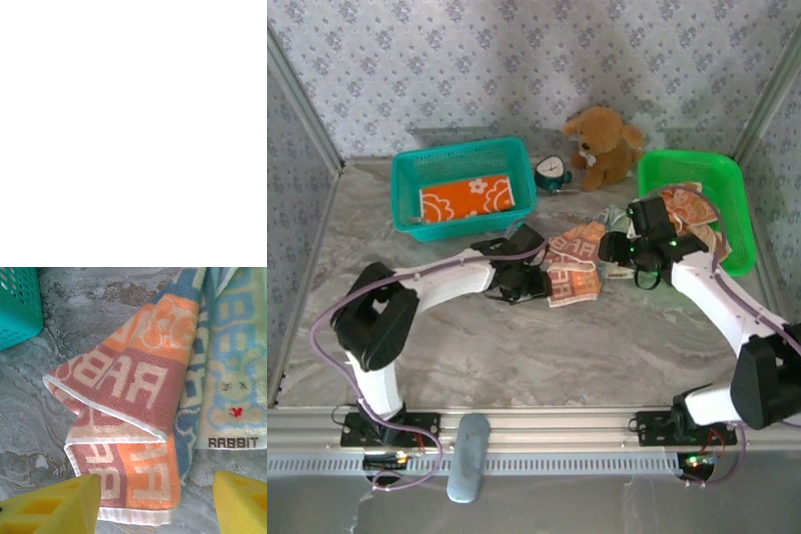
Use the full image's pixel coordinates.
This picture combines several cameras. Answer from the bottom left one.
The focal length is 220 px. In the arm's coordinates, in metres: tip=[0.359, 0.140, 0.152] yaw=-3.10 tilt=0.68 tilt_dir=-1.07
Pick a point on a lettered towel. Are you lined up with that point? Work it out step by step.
Lettered towel: pixel (137, 406)
Going straight down, the gripper lands at: (201, 455)
Offset right in the image ≈ -0.050 m
Offset up in the image ≈ 0.048 m
Image right, in the arm's axes = (cos(yaw), sin(yaw)) = (cos(-3.10), sin(-3.10)) = (-0.999, -0.042)
Image up, in the arm's axes = (-sin(yaw), cos(yaw)) = (0.042, -0.999)
Move = offset right × image right + offset up × image up = -0.050 × (-0.999, -0.042) + 0.048 × (0.042, -0.999) = (0.052, -0.046) m
New position = tip + move = (0.359, 0.140) + (0.052, -0.046) = (0.411, 0.094) m
Length of the move = √(0.052² + (-0.046)²) = 0.069 m
Lined up (within 0.02 m)? 0.069 ≥ 0.02, so no
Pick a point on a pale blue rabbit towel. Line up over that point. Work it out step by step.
Pale blue rabbit towel: pixel (237, 378)
Going straight down, the gripper lands at: (201, 455)
Offset right in the image ≈ 0.039 m
Offset up in the image ≈ 0.074 m
Image right, in the arm's axes = (cos(yaw), sin(yaw)) = (cos(-3.10), sin(-3.10)) = (-0.999, -0.042)
Image up, in the arm's axes = (-sin(yaw), cos(yaw)) = (0.042, -0.999)
Move = offset right × image right + offset up × image up = 0.039 × (-0.999, -0.042) + 0.074 × (0.042, -0.999) = (-0.036, -0.076) m
New position = tip + move = (0.359, 0.140) + (-0.036, -0.076) = (0.323, 0.064) m
Length of the move = √((-0.036)² + (-0.076)²) = 0.084 m
Lined up to begin with (within 0.02 m)? 0.084 ≥ 0.02, so no
